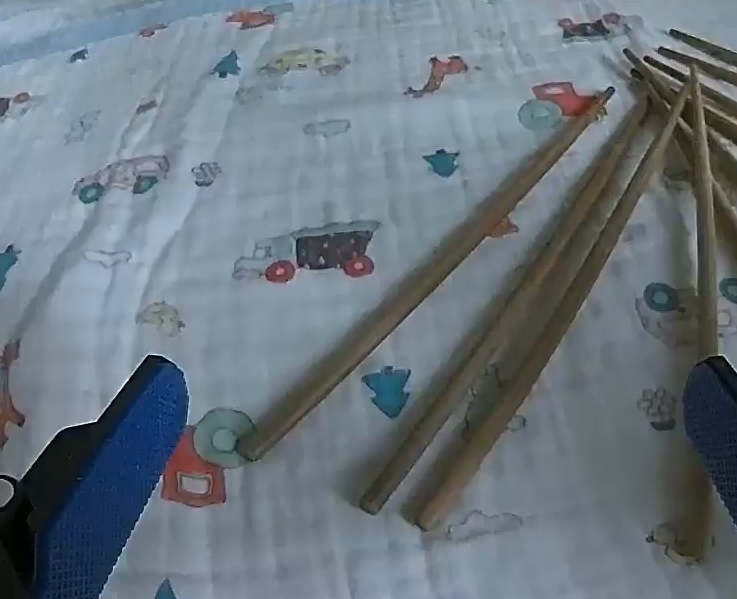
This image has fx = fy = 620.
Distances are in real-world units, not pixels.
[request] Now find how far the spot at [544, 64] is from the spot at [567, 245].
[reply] 5.0 inches
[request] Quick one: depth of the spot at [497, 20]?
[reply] 13.1 inches
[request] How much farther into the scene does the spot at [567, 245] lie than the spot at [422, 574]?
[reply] 2.5 inches
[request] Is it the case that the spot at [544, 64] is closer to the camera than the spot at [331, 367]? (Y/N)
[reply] N
